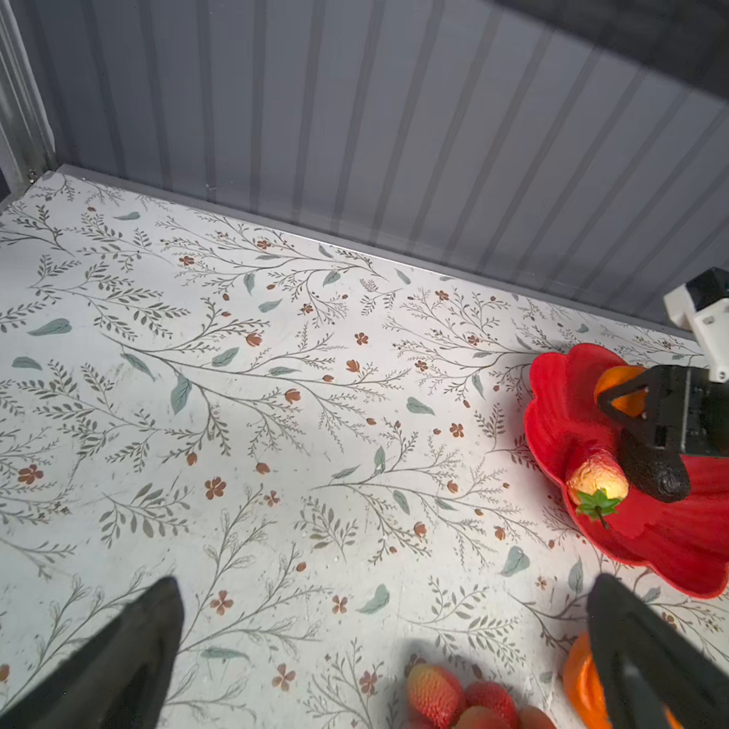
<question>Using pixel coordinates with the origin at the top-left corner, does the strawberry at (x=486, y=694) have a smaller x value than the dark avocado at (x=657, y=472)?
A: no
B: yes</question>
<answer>B: yes</answer>
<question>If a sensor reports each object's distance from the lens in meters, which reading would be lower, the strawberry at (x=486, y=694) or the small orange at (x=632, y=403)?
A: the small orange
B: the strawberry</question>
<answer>B: the strawberry</answer>
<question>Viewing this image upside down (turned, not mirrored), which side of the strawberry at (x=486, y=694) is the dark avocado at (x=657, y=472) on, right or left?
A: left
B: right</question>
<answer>A: left</answer>
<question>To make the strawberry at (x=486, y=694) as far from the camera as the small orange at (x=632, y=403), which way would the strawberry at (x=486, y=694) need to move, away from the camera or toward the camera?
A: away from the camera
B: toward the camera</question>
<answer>A: away from the camera</answer>
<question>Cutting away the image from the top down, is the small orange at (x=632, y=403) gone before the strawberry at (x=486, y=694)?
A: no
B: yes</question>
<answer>B: yes</answer>
